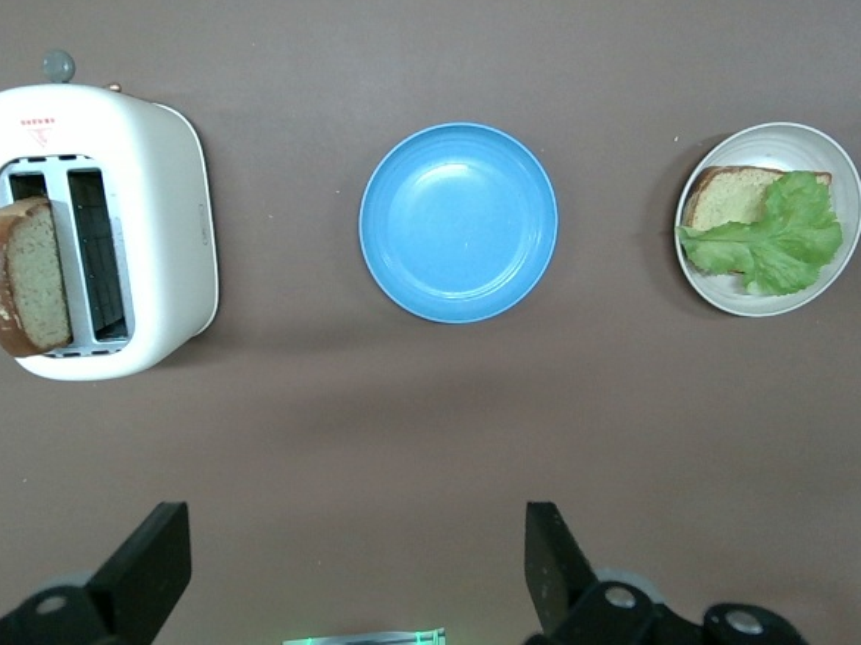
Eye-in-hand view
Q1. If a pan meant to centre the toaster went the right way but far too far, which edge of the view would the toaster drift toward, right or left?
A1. right

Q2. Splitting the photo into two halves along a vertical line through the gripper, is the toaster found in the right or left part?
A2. left

